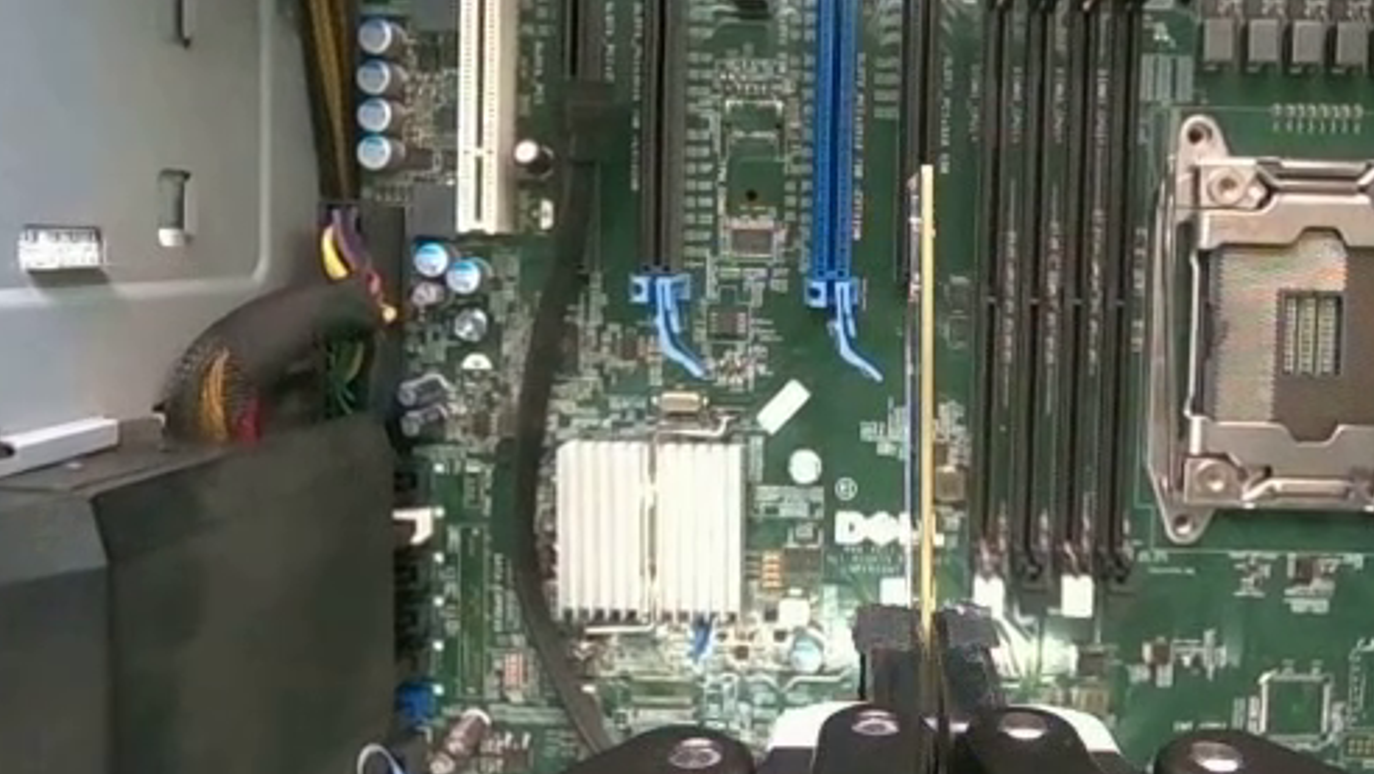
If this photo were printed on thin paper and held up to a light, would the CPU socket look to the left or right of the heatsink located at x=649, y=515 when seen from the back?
left
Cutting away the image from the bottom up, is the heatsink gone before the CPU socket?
yes
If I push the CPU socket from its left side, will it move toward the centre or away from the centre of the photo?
away from the centre
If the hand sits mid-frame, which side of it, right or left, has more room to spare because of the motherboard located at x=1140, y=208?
left
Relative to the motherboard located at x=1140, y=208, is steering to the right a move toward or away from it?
toward
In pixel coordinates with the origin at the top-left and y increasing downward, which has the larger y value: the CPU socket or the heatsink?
the heatsink
